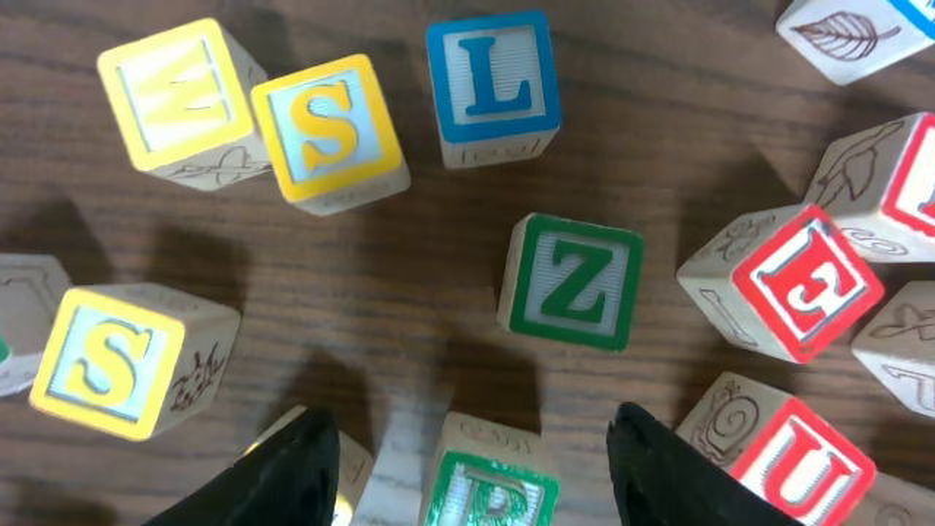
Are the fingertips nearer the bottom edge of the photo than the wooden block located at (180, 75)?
Yes
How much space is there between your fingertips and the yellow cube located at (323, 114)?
Roughly 8 centimeters
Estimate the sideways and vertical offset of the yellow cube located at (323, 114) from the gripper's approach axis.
3 centimeters left / 5 centimeters up
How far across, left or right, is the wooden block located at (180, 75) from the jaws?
7 centimeters left
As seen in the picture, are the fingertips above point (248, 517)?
Yes
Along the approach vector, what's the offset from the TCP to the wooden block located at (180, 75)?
Roughly 5 centimeters
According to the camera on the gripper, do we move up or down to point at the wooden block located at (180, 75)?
Up
